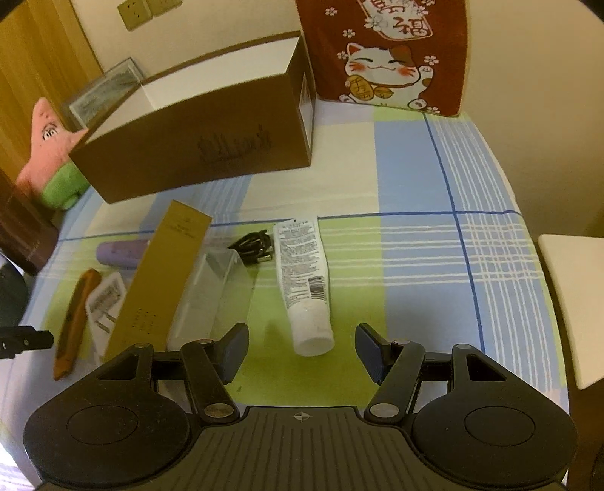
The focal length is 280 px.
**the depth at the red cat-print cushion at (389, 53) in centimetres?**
28.9 cm.

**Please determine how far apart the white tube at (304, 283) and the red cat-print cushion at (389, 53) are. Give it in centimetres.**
32.5 cm.

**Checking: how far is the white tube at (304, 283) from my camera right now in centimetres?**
21.4 cm.

